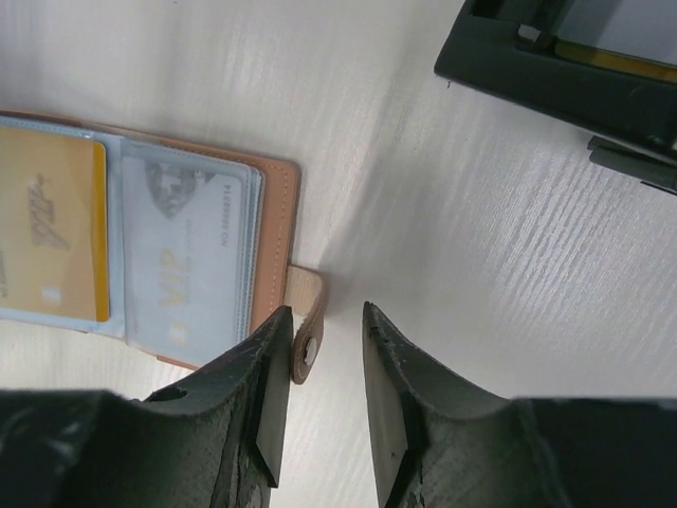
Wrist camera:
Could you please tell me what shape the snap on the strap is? It is round.
Which is the closer of the two, the surface at (136, 168) or the metal snap at pixel (310, 351)? The metal snap at pixel (310, 351)
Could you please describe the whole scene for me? An open brown card holder with cards in clear sleeves lies on a pale surface at the left. Part of a black object with a raised edge is visible at the upper right. Two dark gripper fingers reach in from the bottom, near the card holder's strap.
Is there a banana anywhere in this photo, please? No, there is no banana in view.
